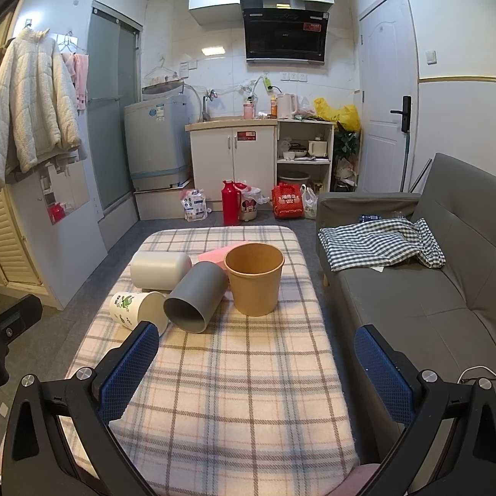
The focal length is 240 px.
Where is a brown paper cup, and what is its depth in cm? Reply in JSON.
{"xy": [254, 266], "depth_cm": 39.8}
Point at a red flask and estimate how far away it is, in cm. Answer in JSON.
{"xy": [231, 195], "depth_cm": 167.0}
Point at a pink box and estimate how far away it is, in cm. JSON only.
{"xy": [216, 255], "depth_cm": 41.9}
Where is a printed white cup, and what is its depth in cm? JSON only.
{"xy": [129, 309], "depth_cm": 29.4}
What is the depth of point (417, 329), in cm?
54.7
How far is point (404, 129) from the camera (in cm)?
112.4
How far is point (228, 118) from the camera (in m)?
1.950
